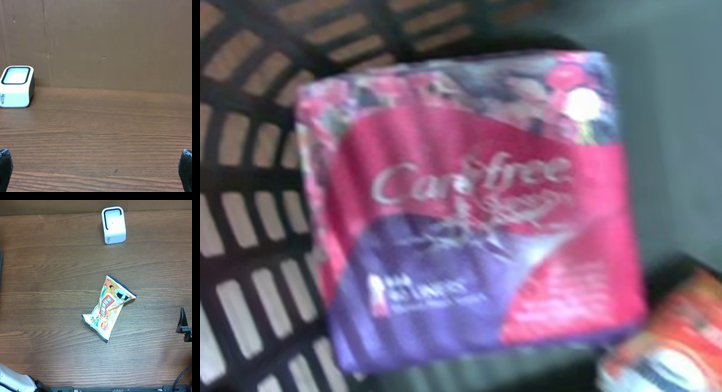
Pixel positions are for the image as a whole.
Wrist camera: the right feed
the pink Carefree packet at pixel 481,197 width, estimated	12.7 cm.
